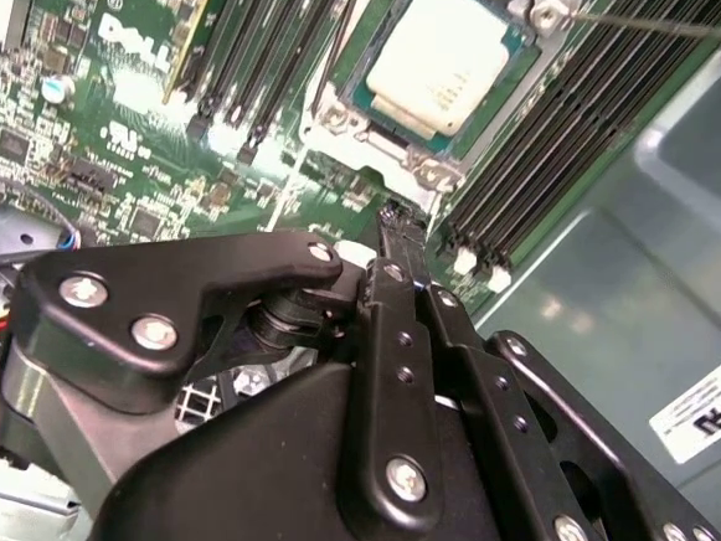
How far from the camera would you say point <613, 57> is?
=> approximately 18.9 centimeters
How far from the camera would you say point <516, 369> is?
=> approximately 11.4 centimeters
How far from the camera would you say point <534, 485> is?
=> approximately 7.3 centimeters
